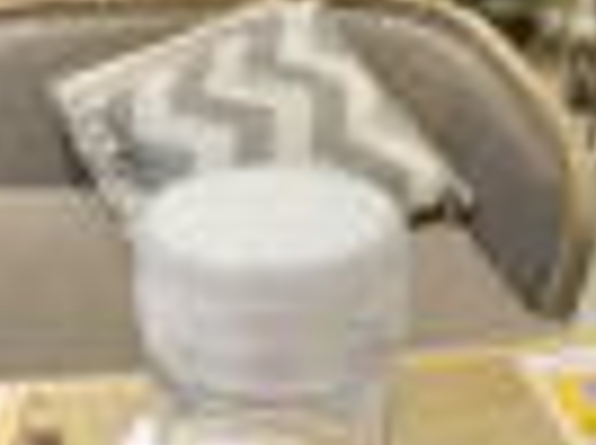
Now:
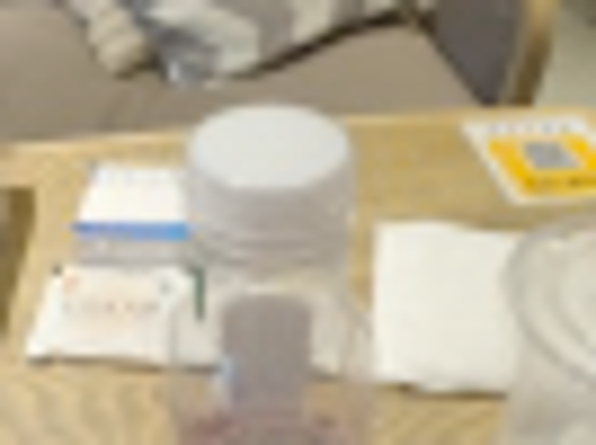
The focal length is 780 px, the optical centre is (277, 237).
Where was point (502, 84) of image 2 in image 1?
[547, 285]
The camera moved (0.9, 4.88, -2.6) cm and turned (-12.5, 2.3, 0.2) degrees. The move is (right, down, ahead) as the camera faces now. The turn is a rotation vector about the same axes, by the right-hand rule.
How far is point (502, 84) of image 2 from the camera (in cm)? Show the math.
In image 1: (547, 285)
Lens distortion: too large to triangulate
Depth by eye: about 98.0 cm
